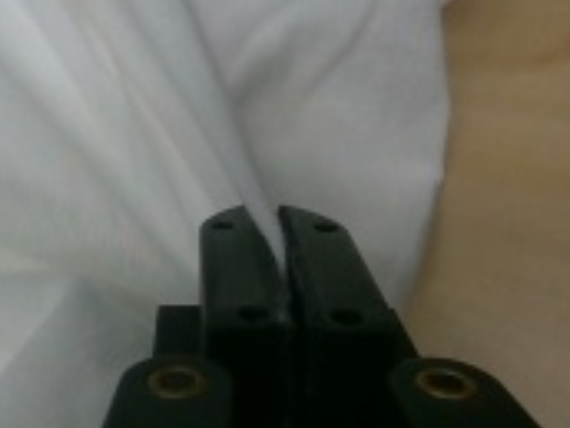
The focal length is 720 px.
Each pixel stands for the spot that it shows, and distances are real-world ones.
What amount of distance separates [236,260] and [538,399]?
2.11 inches

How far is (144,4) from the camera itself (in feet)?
0.461

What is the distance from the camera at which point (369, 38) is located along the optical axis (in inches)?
5.51

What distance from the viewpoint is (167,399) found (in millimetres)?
69

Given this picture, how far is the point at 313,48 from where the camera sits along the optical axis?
5.50 inches

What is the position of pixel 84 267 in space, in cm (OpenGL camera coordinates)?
(-3.8, -1.0, -13.2)

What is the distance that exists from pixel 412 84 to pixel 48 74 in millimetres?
75

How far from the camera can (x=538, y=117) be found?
0.136 meters

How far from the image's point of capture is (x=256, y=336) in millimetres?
77

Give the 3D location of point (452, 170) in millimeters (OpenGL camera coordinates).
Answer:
(27, 7, -123)

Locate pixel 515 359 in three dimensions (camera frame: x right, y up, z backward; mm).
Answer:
(35, -23, -116)

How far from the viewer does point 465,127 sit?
0.427 feet

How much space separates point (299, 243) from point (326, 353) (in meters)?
0.022

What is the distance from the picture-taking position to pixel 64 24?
0.149 metres

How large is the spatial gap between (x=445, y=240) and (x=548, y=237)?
0.020m

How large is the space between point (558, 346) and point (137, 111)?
8.4 cm

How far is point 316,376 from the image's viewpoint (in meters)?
0.076

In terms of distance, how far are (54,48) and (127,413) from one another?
105mm
